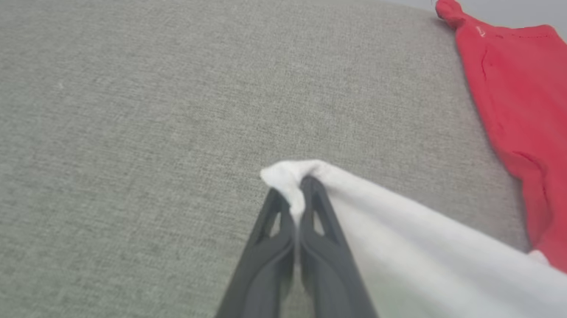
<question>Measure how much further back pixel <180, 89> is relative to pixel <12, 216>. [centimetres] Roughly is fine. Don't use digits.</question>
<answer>Six centimetres.</answer>
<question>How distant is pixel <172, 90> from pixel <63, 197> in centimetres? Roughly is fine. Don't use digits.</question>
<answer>Eight centimetres.</answer>
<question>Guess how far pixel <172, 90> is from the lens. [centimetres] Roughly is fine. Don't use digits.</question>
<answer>Nineteen centimetres.</answer>
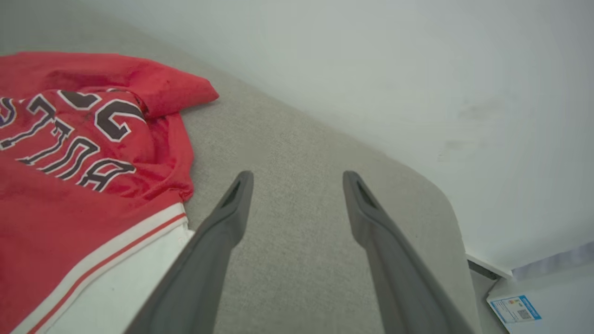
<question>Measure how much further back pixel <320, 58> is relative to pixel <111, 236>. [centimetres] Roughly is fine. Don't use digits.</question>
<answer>Thirty-two centimetres.</answer>
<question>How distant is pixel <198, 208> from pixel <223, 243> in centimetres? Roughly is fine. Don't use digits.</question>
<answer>Eighteen centimetres.</answer>
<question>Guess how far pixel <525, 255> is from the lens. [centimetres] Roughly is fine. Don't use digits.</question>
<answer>Sixty-eight centimetres.</answer>
